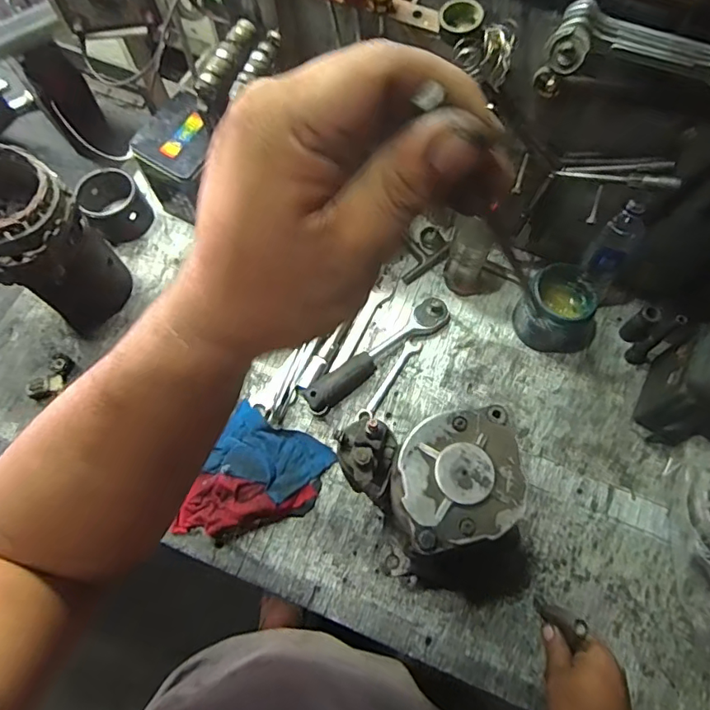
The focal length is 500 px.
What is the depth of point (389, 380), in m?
0.704
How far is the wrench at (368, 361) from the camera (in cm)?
70.7
